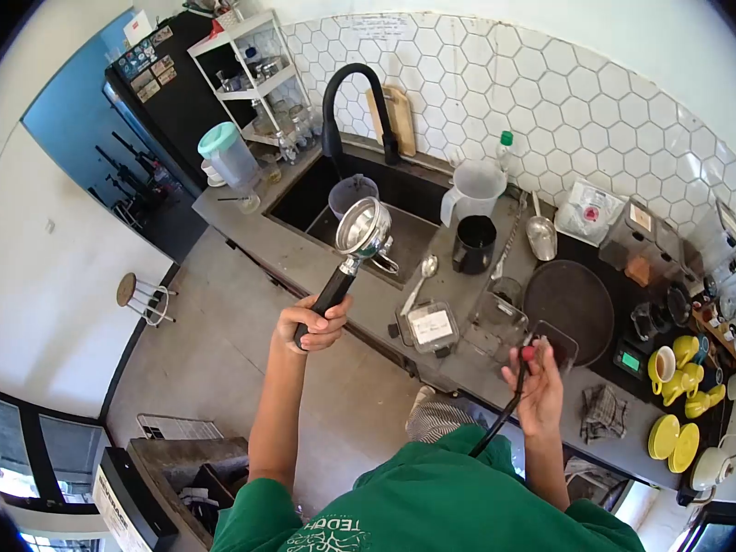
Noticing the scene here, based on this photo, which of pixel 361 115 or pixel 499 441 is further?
pixel 361 115

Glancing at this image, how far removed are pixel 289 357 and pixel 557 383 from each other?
36.9 centimetres

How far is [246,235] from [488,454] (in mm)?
1002

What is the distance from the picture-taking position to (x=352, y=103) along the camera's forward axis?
861 mm

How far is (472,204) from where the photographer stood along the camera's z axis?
660mm

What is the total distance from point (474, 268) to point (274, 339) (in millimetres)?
508

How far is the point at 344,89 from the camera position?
2.651 ft

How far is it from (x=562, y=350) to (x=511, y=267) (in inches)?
10.90

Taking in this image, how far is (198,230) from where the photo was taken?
2.44 m

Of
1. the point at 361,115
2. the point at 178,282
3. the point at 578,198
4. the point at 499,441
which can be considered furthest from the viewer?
the point at 178,282

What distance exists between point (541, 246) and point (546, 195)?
18.1 centimetres

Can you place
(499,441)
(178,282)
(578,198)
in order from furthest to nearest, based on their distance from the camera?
1. (178,282)
2. (578,198)
3. (499,441)

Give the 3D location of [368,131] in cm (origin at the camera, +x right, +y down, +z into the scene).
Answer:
(0.1, -53.6, 95.0)

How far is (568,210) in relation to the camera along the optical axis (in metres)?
0.59

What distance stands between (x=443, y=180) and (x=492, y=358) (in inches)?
22.10

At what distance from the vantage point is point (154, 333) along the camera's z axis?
5.977ft

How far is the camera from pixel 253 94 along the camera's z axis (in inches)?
30.54

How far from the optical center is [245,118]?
1049 mm

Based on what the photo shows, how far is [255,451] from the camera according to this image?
12.70 inches

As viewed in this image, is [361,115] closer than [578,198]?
No

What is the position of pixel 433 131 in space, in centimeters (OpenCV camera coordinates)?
(19.7, -44.5, 77.3)

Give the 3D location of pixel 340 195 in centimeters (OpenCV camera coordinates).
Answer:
(-9.2, -27.1, 92.3)
